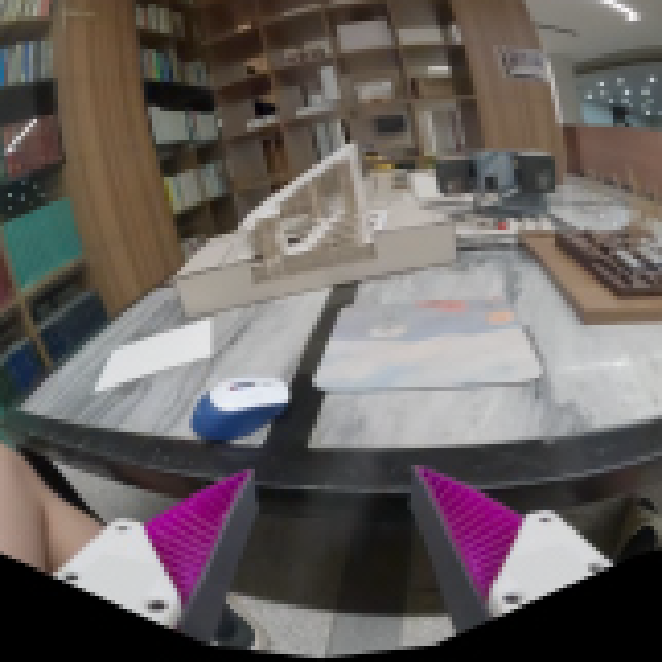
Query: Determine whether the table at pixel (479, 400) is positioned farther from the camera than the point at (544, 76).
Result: nope
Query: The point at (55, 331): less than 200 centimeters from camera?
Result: yep
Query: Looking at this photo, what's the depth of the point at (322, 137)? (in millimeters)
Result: around 6453 millimeters
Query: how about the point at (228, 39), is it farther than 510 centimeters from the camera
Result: nope
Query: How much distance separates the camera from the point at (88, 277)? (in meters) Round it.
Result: around 1.48 meters
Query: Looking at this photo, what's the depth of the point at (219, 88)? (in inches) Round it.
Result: around 101 inches
